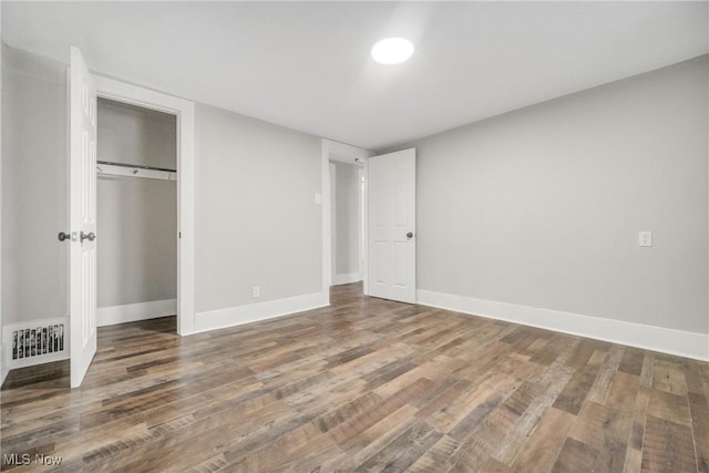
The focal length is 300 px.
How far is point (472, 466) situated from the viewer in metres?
1.21

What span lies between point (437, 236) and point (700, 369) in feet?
7.94

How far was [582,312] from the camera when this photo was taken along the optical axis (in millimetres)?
2748

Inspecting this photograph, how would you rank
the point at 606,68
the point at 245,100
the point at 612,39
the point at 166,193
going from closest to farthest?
the point at 612,39 < the point at 606,68 < the point at 245,100 < the point at 166,193

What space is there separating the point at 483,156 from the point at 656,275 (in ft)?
6.06

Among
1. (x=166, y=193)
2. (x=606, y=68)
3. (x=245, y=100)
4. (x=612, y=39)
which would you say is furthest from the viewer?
(x=166, y=193)

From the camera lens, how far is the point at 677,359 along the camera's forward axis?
221 cm

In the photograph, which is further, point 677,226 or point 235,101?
point 235,101

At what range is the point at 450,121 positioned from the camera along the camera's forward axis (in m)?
3.44

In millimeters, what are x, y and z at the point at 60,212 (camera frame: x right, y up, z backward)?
(-2224, 184, -2285)

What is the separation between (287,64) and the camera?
7.47 feet

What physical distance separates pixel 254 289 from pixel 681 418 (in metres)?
3.28

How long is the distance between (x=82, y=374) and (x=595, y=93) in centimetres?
445

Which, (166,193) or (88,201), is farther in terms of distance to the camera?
(166,193)

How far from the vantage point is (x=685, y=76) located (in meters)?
2.28

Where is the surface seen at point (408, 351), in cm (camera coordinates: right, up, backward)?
(43, -91, -239)

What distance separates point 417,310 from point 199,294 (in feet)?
7.91

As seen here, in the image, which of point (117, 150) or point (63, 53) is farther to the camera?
point (117, 150)

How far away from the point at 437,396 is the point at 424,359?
0.50m

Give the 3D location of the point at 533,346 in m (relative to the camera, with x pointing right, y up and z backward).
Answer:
(1.49, -0.91, -2.51)

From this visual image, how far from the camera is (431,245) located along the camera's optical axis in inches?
155

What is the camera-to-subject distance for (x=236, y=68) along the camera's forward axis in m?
2.32

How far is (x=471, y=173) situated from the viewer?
3557 millimetres
